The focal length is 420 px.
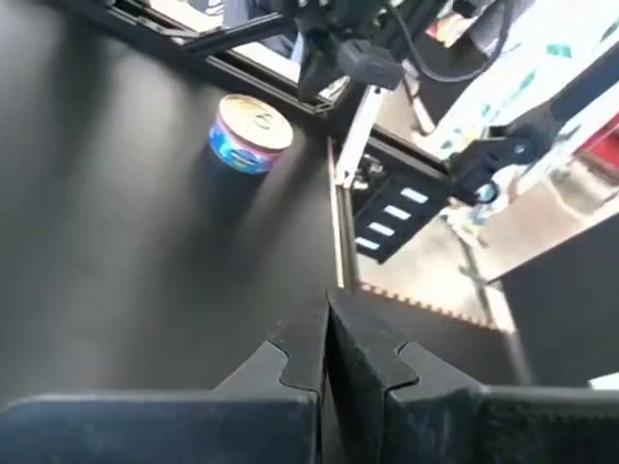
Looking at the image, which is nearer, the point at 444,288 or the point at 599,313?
the point at 599,313

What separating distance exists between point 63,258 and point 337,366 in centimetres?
26.5

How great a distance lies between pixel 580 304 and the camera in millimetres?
1795

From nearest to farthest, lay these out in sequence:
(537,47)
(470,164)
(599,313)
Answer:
(470,164), (599,313), (537,47)

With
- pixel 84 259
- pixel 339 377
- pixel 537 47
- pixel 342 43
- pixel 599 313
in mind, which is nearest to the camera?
pixel 339 377

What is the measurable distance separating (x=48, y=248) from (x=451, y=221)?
244.0 cm

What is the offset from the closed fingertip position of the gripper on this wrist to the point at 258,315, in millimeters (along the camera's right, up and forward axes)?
(-47, -48, 231)

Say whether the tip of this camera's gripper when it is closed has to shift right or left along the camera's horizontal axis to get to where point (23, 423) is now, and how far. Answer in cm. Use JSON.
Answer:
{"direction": "left", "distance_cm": 2.8}

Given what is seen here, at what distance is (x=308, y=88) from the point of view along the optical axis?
1.446 feet

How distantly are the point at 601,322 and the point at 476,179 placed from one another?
142.2cm

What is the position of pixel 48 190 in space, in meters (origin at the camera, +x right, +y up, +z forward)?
(-0.201, 0.032, 0.310)

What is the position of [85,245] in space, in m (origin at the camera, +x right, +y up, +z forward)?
(-0.165, -0.010, 0.298)

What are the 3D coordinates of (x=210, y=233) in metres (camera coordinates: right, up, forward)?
(-0.088, -0.002, 0.369)

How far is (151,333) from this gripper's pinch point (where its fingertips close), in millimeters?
214

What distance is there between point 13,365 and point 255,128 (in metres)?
0.301

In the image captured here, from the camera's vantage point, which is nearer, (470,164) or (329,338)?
(329,338)

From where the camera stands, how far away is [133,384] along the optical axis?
0.256 meters

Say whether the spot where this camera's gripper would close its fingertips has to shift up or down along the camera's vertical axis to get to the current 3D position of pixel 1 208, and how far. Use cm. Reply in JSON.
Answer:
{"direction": "up", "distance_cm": 3.7}

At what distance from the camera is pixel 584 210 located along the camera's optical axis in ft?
13.078

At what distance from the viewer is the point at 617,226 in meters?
1.809

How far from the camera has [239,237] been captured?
384mm

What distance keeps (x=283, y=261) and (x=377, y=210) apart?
0.332m

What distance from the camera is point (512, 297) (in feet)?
6.939

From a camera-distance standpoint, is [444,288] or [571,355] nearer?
[571,355]

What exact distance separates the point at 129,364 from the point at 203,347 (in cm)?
5.2

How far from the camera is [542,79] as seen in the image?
7.671ft

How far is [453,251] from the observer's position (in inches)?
89.61
